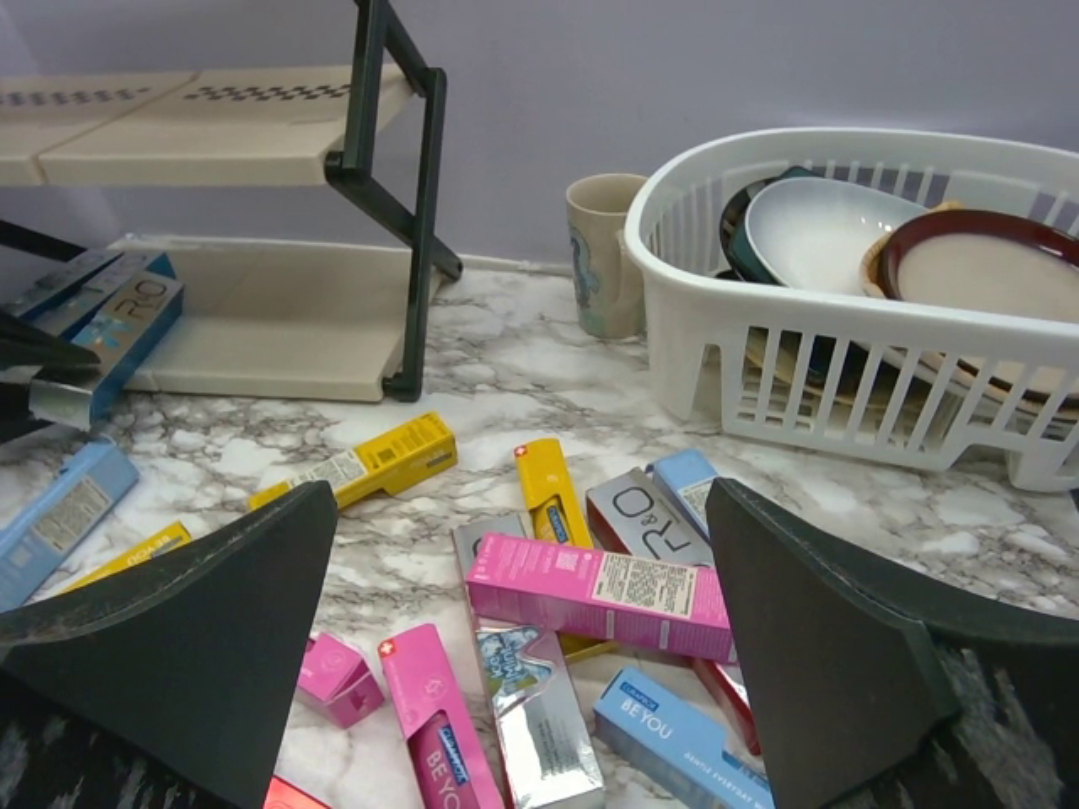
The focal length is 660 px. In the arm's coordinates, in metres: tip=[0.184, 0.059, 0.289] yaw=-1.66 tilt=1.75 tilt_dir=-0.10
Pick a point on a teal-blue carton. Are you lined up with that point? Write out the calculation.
Teal-blue carton: pixel (649, 725)
Going straight down, the gripper lands: below the picture
Gap right in the picture ~ 0.047 m
Gap up in the picture ~ 0.057 m
Picture right, in the arm's axes = (cos(yaw), sin(yaw)) = (cos(-1.66), sin(-1.66)) = (-0.089, -0.996)
Picture up, in the arm's axes = (-sin(yaw), cos(yaw)) = (0.996, -0.089)
Move = gap right * picture right + gap up * picture up = 0.047 * (-0.089, -0.996) + 0.057 * (0.996, -0.089) = (0.053, -0.052) m
Target = tip + move = (0.184, 0.059) + (0.053, -0.052) = (0.237, 0.007) m
Distance to move = sqrt(0.053**2 + (-0.052)**2) = 0.074 m
Lined up (within 0.02 m)? 0.074 >= 0.02, so no
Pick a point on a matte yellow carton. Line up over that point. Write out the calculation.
Matte yellow carton: pixel (417, 450)
Going straight down, the gripper lands: below the picture
Gap right in the picture ~ -0.108 m
Gap up in the picture ~ 0.275 m
Picture right, in the arm's axes = (cos(yaw), sin(yaw)) = (cos(-1.66), sin(-1.66)) = (-0.089, -0.996)
Picture up, in the arm's axes = (-sin(yaw), cos(yaw)) = (0.996, -0.089)
Move = gap right * picture right + gap up * picture up = -0.108 * (-0.089, -0.996) + 0.275 * (0.996, -0.089) = (0.284, 0.083) m
Target = tip + move = (0.184, 0.059) + (0.284, 0.083) = (0.468, 0.142) m
Distance to move = sqrt(0.284**2 + 0.083**2) = 0.296 m
Lined up before the move (within 0.02 m)? 0.296 >= 0.02, so no
